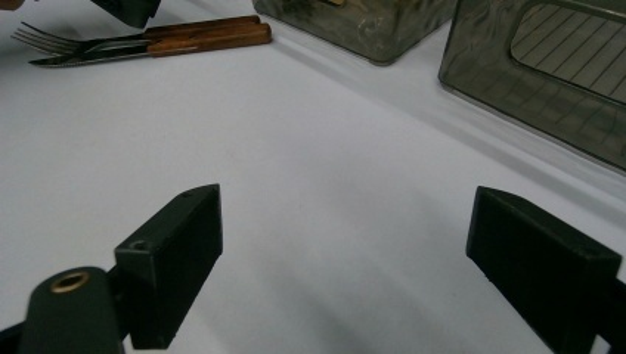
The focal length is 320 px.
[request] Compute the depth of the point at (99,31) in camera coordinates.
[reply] Roughly 29.6cm
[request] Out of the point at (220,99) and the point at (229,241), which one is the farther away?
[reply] The point at (220,99)
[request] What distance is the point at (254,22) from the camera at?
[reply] Roughly 25.5cm
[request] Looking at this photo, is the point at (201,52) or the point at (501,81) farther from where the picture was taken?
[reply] The point at (201,52)
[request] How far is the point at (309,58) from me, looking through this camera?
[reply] Roughly 23.1cm
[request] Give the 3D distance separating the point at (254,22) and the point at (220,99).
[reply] Roughly 8.3cm
